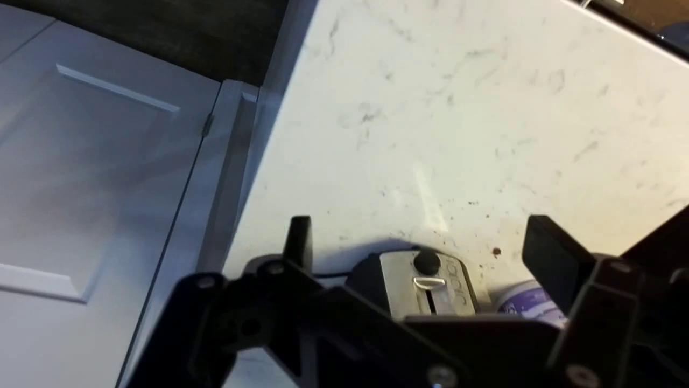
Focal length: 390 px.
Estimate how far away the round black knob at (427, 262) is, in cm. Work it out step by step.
Actual size ≈ 2.9 cm
Edges: (414, 258), (439, 267)
Size in the image = √((439 − 414)² + (267 − 258)²) = 27 px
Depth = focal length × actual size ÷ size in the image = 390 × 2.9 ÷ 27 = 41.9 cm
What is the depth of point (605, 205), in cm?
45.8
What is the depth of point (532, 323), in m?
0.096
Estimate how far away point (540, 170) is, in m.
0.415
